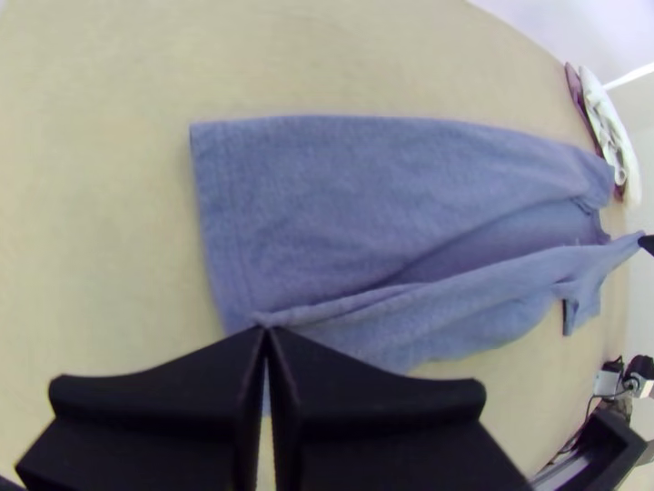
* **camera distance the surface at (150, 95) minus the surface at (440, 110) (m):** -0.092
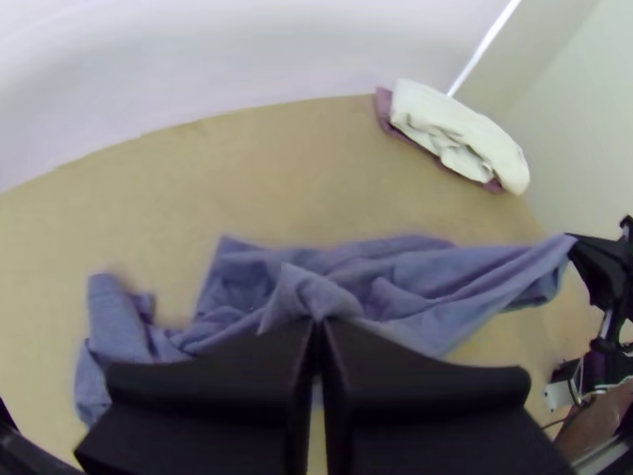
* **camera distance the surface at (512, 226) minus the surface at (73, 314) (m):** 0.276
